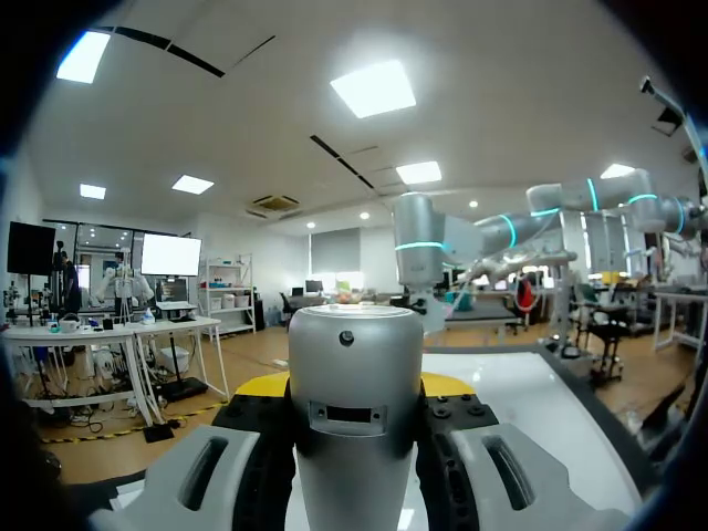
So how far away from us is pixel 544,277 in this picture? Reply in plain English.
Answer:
4.00 m or so.
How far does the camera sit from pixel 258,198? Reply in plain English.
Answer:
Pixel 258,198 sits about 3.84 m away.
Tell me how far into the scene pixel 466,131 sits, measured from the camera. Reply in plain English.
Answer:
Around 2.08 m.
